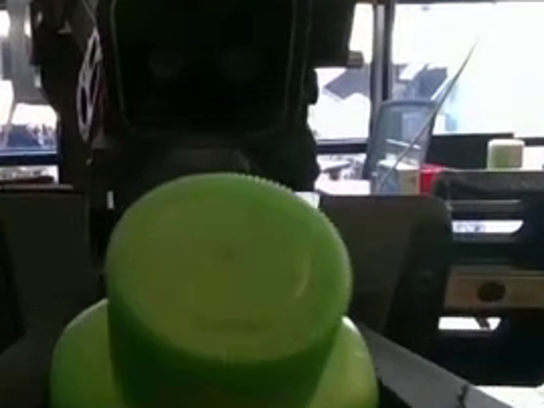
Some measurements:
Prompt: Is the point at 146,388 in excess of 200 mm from the lens?
A) Yes
B) No
Response: B

Prompt: Is the point at 449,344 in excess of 90 mm from the lens?
A) No
B) Yes
Response: B

Prompt: Is the point at 427,310 in excess of 90 mm from the lens?
A) No
B) Yes
Response: B

Prompt: Is the point at 164,148 in excess of 400 mm from the lens?
A) No
B) Yes
Response: A

